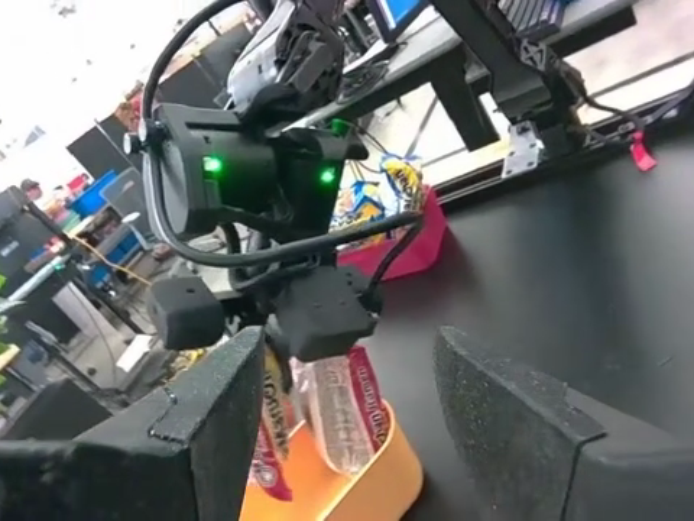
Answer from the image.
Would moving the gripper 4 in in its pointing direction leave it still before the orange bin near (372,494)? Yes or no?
yes
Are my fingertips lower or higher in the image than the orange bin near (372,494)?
higher
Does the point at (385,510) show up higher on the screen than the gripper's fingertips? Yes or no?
no
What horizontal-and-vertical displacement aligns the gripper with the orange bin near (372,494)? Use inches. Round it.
2 to the right, 9 down
